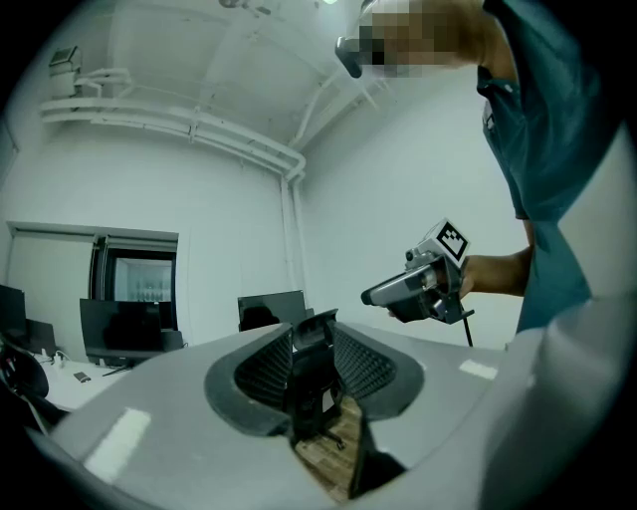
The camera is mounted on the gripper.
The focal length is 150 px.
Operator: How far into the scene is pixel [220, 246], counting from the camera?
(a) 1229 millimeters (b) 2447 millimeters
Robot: (a) 1229 millimeters
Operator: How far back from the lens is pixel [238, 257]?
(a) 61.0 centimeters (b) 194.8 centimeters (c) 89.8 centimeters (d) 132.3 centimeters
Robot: (d) 132.3 centimeters
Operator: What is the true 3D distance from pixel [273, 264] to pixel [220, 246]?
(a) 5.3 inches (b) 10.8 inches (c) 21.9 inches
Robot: (c) 21.9 inches
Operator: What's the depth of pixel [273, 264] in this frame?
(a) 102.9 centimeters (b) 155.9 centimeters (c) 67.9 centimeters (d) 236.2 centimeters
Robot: (b) 155.9 centimeters
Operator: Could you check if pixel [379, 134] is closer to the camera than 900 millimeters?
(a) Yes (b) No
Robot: (b) No
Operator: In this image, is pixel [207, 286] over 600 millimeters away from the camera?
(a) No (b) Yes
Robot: (b) Yes
